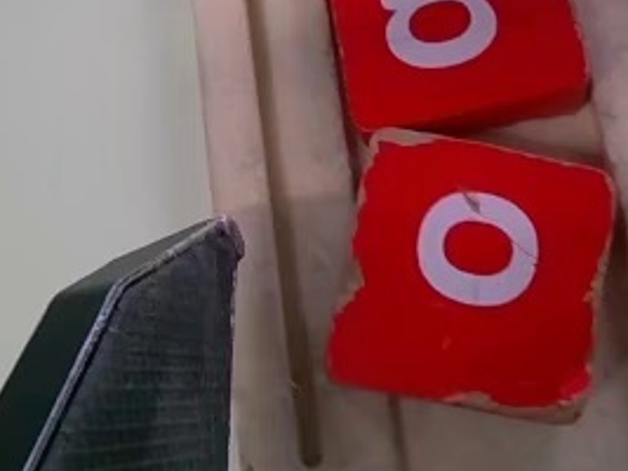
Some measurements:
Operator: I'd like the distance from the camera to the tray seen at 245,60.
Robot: Somewhere near 12.5 centimetres.
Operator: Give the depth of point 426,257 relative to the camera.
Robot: Its depth is about 10.8 centimetres.
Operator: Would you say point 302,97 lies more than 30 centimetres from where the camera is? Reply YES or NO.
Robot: NO
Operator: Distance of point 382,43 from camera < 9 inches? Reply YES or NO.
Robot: YES
